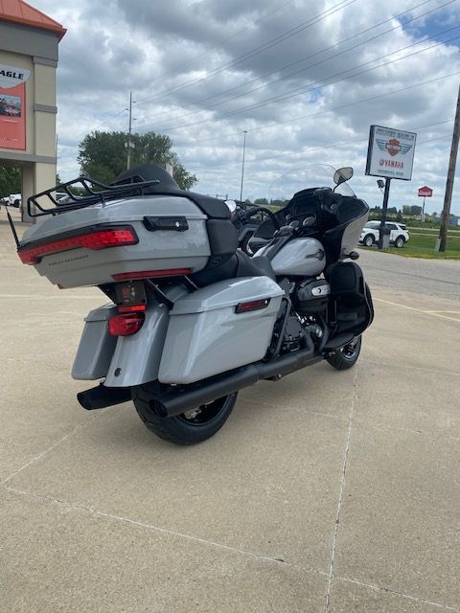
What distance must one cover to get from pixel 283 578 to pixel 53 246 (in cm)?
184

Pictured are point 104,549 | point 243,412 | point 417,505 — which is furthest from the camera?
point 243,412

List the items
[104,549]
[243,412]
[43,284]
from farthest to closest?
1. [43,284]
2. [243,412]
3. [104,549]

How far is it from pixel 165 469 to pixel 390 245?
3040 centimetres

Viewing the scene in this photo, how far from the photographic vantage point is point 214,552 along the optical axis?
7.09 ft

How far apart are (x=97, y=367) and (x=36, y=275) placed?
723 cm

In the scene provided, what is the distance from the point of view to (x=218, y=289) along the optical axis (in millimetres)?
2908

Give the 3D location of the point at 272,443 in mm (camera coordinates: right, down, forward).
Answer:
(268, 863, 3189)

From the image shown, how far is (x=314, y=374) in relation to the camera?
15.1 feet

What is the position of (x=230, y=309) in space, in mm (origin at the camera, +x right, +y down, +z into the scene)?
(3, 19, 2879)

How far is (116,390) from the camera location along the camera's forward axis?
3016 mm

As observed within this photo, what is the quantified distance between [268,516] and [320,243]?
2349 mm

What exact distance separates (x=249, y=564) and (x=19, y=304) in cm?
568

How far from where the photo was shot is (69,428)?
3.29 metres

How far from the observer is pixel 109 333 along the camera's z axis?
297 centimetres

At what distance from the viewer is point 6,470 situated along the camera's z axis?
8.96ft

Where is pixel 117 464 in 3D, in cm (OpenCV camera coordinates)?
(-63, 88, 285)

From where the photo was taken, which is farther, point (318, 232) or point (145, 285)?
point (318, 232)

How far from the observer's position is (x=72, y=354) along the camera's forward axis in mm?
4762

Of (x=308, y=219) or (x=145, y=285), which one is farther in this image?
(x=308, y=219)

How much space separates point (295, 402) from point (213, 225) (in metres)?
1.75

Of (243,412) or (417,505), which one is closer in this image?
(417,505)

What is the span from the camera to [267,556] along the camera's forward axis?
2156 mm
